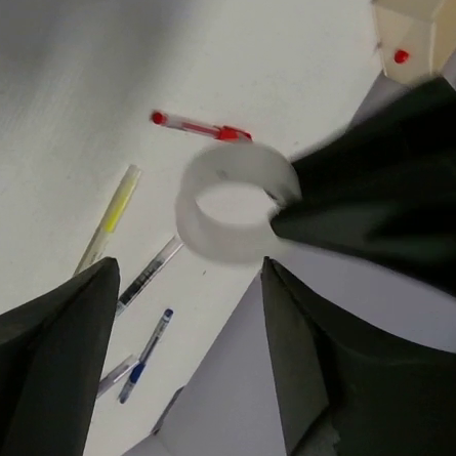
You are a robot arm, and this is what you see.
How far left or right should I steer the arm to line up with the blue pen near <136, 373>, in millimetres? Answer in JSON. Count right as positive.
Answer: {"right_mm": -83}
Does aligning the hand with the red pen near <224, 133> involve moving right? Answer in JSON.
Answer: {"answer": true}
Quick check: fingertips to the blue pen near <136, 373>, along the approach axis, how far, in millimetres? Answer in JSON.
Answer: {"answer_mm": 90}
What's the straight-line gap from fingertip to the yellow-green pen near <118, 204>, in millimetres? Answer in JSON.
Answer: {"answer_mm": 162}
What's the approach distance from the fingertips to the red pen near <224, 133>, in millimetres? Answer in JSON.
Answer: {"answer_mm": 208}
